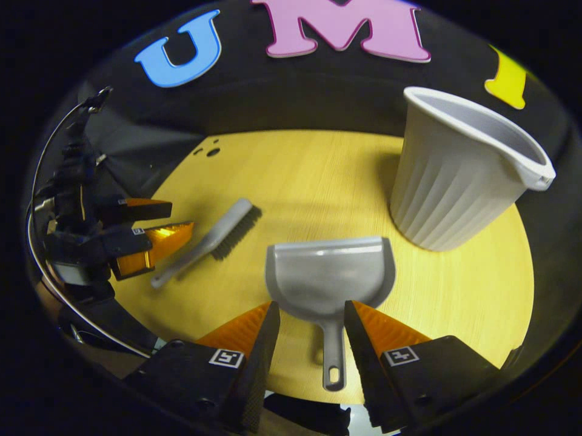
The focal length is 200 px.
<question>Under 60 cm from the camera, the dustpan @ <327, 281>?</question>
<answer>yes</answer>
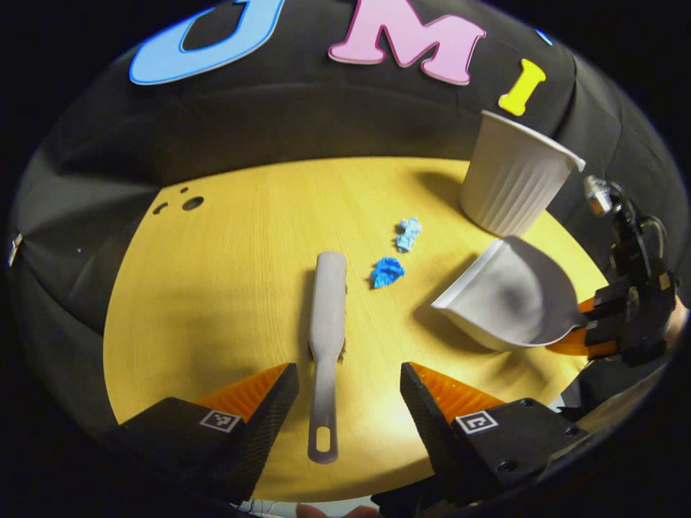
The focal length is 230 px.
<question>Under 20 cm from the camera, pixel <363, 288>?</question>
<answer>no</answer>
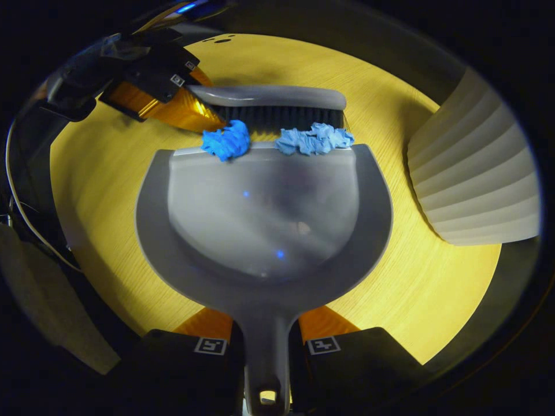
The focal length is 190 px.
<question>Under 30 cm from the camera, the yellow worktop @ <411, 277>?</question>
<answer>yes</answer>
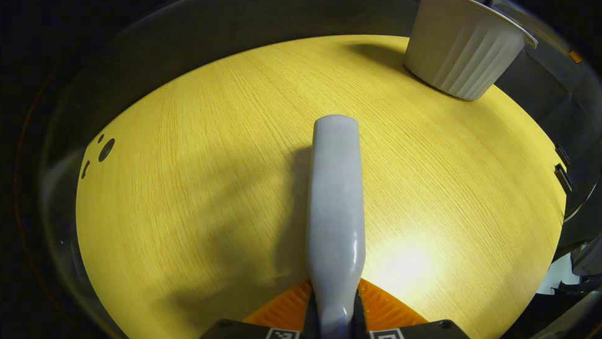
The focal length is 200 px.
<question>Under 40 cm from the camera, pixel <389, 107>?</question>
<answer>yes</answer>
